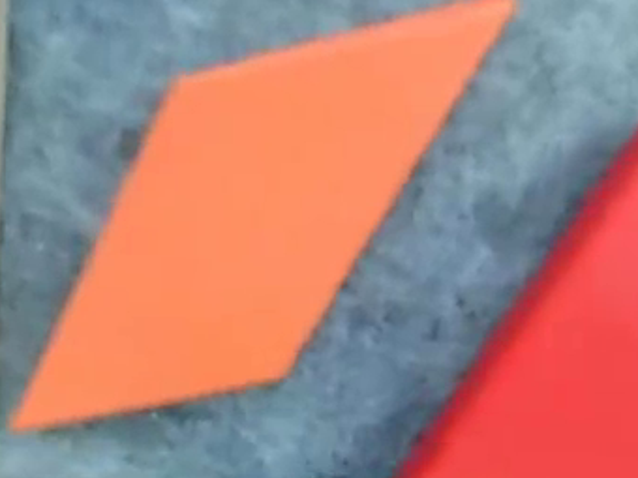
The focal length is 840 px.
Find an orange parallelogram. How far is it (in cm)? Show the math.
Position in the image: (276, 160)
Edge pixels: (147, 140), (349, 266)
Size in pixels = √((349 − 147)² + (266 − 140)²) = 238 px
Real size ≈ 2.5 cm
Distance from the camera = focal length × real size / size in pixels = 840 × 2.5 / 238 = 8.8 cm
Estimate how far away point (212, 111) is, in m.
0.086
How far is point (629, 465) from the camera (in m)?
0.101
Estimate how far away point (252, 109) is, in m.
0.085
